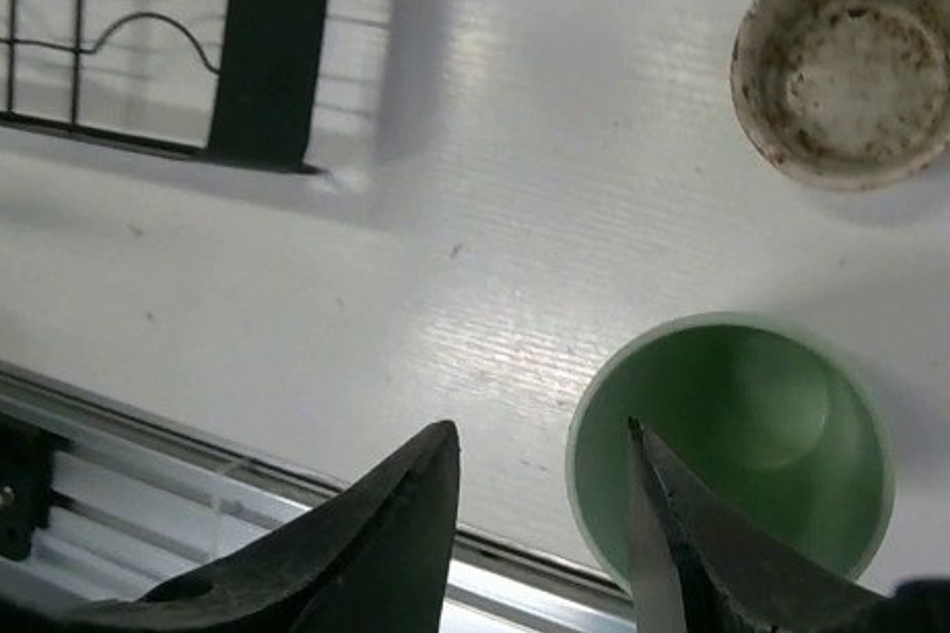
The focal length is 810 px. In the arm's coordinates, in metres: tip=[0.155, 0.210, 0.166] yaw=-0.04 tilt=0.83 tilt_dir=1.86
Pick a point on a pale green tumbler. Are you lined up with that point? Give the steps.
Pale green tumbler: pixel (757, 436)
Where the gripper would land, going straight down: (647, 385)
Error right in the image ≈ 0.021 m
Error up in the image ≈ -0.028 m
Image right, in the arm's axes = (cos(yaw), sin(yaw)) = (cos(-0.04), sin(-0.04)) = (0.999, -0.040)
Image up, in the arm's axes = (-sin(yaw), cos(yaw)) = (0.040, 0.999)
Move = error right * image right + error up * image up = 0.021 * (0.999, -0.040) + (-0.028) * (0.040, 0.999) = (0.020, -0.029) m
Target = tip + move = (0.155, 0.210) + (0.020, -0.029) = (0.175, 0.181) m
Length of the move = sqrt(0.020^2 + (-0.029)^2) = 0.035 m
Lined up (within 0.02 m)? 0.035 >= 0.02, so no
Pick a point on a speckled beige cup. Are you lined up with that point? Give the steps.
Speckled beige cup: pixel (860, 58)
Where the gripper would land, going straight down: (647, 385)
Error right in the image ≈ 0.052 m
Error up in the image ≈ 0.100 m
Image right, in the arm's axes = (cos(yaw), sin(yaw)) = (cos(-0.04), sin(-0.04)) = (0.999, -0.040)
Image up, in the arm's axes = (-sin(yaw), cos(yaw)) = (0.040, 0.999)
Move = error right * image right + error up * image up = 0.052 * (0.999, -0.040) + 0.100 * (0.040, 0.999) = (0.056, 0.098) m
Target = tip + move = (0.155, 0.210) + (0.056, 0.098) = (0.211, 0.308) m
Length of the move = sqrt(0.056^2 + 0.098^2) = 0.113 m
Lined up (within 0.02 m)? 0.113 >= 0.02, so no
